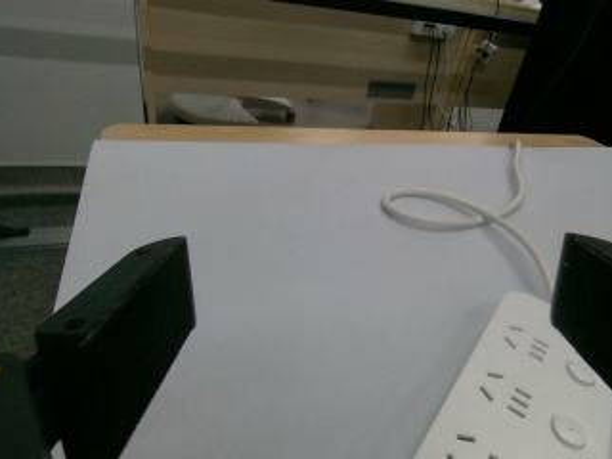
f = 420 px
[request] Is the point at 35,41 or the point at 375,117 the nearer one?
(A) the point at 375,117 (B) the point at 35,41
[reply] B
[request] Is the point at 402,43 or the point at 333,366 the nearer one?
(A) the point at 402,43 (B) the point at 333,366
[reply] B
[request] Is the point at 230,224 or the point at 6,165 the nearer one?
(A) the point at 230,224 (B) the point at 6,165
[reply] A
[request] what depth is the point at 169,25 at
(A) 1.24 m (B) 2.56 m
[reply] A
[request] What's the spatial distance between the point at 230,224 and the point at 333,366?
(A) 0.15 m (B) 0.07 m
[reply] A
